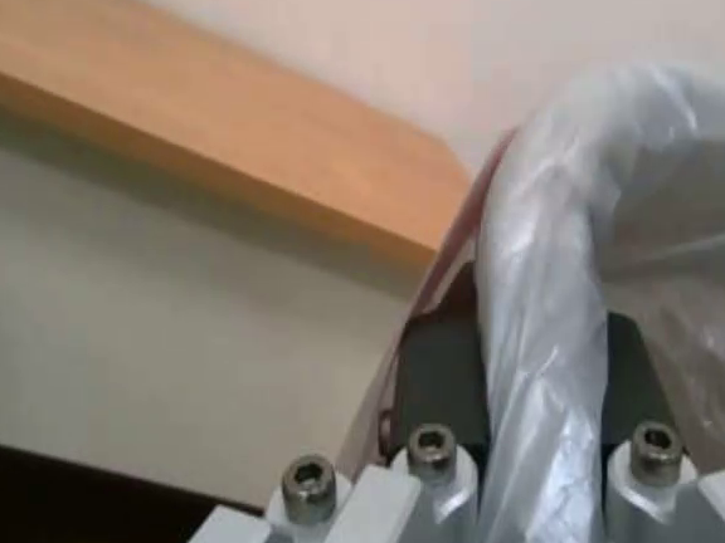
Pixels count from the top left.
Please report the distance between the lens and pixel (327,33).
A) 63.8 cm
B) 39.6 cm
A) 63.8 cm
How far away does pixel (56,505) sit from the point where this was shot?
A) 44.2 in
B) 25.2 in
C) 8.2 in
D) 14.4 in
B) 25.2 in
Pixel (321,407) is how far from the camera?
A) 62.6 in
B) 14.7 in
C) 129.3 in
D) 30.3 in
B) 14.7 in
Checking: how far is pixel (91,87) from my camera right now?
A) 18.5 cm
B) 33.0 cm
B) 33.0 cm
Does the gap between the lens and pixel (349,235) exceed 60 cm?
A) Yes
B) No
B) No
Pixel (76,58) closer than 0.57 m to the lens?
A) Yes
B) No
A) Yes
